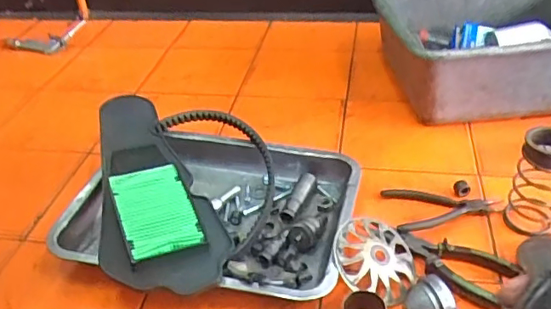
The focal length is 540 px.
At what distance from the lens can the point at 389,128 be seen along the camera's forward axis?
0.885 m

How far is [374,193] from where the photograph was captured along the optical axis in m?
0.739

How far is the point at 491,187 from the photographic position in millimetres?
742

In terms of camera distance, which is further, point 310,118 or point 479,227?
point 310,118

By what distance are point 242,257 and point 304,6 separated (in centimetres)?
70.9

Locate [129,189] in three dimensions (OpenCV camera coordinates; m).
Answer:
(-0.172, 0.042, 0.636)

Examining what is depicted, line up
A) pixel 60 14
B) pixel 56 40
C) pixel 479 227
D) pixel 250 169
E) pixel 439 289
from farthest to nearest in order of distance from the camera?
1. pixel 60 14
2. pixel 56 40
3. pixel 250 169
4. pixel 479 227
5. pixel 439 289

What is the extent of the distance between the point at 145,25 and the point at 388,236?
79.8 centimetres

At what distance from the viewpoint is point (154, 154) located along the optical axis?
2.428ft

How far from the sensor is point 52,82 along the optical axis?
106.0 cm

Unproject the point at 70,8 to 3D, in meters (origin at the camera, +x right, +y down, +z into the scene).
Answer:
(-0.530, -0.378, 1.391)

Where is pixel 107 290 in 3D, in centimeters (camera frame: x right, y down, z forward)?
(-19.6, 16.0, 62.8)

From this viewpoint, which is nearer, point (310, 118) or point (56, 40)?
point (310, 118)

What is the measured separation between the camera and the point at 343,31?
4.114 feet

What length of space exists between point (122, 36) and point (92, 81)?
139mm

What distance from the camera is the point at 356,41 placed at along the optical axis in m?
1.148

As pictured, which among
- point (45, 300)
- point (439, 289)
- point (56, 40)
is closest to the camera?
point (439, 289)

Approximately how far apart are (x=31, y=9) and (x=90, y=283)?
1020 millimetres

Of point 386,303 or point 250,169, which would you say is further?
point 250,169

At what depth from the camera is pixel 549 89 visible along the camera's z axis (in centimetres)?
81.7

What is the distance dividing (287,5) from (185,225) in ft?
2.325

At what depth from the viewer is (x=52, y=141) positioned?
892 millimetres
